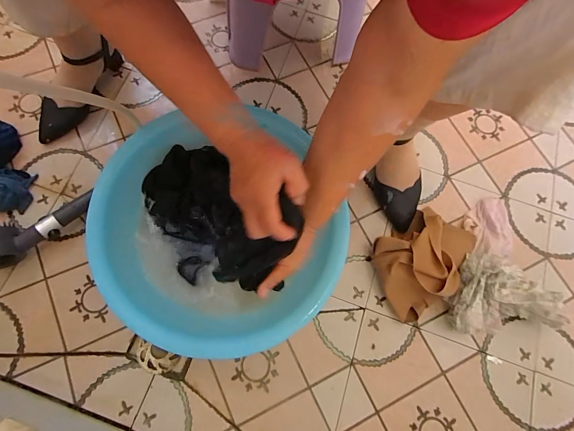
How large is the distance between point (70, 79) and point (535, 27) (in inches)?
25.13

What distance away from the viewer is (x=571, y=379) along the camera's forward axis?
593mm

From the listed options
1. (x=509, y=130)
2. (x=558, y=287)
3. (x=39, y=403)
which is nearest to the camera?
(x=39, y=403)

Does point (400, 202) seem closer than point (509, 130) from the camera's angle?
Yes

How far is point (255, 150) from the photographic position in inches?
13.63

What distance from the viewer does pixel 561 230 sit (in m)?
0.662

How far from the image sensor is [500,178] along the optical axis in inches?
26.75

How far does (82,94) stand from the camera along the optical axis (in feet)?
1.082

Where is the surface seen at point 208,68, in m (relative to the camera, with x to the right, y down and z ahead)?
(-0.087, -0.160, 0.334)

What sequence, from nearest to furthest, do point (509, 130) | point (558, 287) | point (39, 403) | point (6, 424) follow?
point (6, 424)
point (39, 403)
point (558, 287)
point (509, 130)

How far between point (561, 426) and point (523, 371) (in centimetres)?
9.1

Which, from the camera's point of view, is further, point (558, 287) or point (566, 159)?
point (566, 159)

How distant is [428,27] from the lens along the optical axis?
0.789 ft

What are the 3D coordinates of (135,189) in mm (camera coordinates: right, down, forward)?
(-252, -43, 501)

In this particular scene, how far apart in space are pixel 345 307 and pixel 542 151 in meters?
0.531

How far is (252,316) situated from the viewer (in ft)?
1.559

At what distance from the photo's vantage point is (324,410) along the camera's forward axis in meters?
0.524

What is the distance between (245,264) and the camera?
41.3cm

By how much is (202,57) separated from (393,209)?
42.5 centimetres

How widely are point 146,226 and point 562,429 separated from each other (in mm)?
755

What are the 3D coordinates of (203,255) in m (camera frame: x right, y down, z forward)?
(-0.142, 0.067, 0.521)

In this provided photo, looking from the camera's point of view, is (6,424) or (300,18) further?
(300,18)

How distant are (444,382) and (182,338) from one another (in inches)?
16.97
